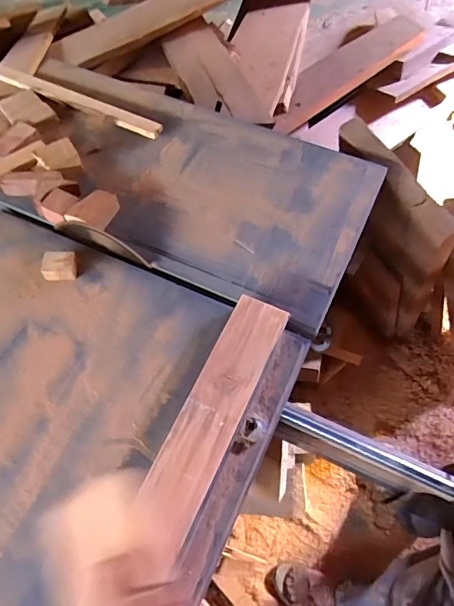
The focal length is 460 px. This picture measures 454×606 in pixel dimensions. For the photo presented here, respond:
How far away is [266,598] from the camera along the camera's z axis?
118.1 cm

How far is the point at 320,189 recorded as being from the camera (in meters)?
0.918

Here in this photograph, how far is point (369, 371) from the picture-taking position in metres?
1.463

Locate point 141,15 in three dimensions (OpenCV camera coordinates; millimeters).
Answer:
(-292, -983, 1578)

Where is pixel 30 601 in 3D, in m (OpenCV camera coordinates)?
(-0.245, 0.372, 0.574)

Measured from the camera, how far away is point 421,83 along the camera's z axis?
1.908m

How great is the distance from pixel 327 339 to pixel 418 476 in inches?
14.99

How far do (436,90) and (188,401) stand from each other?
1.882m

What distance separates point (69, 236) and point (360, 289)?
941 mm

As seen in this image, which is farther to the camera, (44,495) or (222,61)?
(222,61)

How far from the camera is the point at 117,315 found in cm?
76.8

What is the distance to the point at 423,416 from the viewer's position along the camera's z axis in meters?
1.429

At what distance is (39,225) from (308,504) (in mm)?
1017

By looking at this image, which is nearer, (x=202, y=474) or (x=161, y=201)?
(x=202, y=474)

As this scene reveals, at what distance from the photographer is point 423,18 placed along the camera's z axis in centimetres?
237.4

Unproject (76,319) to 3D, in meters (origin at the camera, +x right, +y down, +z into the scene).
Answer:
(-0.249, 0.027, 0.764)

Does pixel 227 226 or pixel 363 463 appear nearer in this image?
pixel 363 463

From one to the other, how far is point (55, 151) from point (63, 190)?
9.6 cm

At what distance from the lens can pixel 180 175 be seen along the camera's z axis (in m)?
0.926

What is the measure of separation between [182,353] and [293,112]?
4.148 feet

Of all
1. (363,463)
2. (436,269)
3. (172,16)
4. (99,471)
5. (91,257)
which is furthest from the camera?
(172,16)

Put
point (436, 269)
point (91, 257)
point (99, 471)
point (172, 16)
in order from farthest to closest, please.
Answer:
1. point (172, 16)
2. point (436, 269)
3. point (91, 257)
4. point (99, 471)

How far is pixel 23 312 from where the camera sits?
77.4 centimetres
